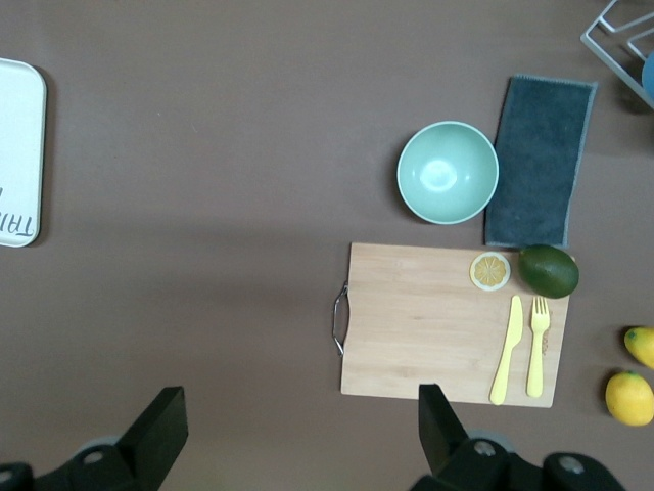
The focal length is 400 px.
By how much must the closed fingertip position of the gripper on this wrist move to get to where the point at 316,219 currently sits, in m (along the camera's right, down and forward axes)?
(-0.008, -0.100, 0.420)

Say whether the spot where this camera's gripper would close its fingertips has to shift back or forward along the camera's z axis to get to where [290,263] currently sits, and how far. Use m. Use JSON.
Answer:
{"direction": "forward", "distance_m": 0.429}

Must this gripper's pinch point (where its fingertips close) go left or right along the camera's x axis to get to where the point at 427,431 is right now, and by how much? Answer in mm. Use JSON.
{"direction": "right", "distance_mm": 45}

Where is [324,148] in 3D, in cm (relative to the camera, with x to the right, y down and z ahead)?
(-0.7, -14.1, 56.9)

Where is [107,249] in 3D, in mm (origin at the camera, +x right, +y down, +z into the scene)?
(-336, 3, 595)

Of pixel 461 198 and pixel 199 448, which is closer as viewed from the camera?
pixel 461 198

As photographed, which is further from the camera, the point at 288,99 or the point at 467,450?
the point at 288,99

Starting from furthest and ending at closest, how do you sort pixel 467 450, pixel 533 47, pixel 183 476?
1. pixel 183 476
2. pixel 533 47
3. pixel 467 450

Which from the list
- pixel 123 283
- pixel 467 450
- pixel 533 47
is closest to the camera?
pixel 467 450

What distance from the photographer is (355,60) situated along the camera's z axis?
55.2 centimetres

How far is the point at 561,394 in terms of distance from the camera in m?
0.614

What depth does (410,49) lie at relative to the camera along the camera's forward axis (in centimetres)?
54.9

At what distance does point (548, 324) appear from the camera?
58.3cm

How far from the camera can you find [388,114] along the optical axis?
0.561m

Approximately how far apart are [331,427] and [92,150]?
55.6 cm

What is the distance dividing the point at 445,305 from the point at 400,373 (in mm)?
126

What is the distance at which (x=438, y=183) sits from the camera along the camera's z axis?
0.567m

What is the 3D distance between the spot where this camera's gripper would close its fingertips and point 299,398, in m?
0.492

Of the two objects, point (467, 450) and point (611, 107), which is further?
point (611, 107)

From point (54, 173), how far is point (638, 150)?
0.852 metres

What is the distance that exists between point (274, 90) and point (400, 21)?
198 millimetres

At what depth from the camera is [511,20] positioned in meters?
0.541

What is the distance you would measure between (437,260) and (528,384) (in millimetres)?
241

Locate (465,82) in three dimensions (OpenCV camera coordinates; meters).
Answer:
(0.192, -0.232, 0.554)

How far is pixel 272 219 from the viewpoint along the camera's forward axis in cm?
58.5

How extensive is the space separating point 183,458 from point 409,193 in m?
0.552

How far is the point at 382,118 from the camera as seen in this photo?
0.562 meters
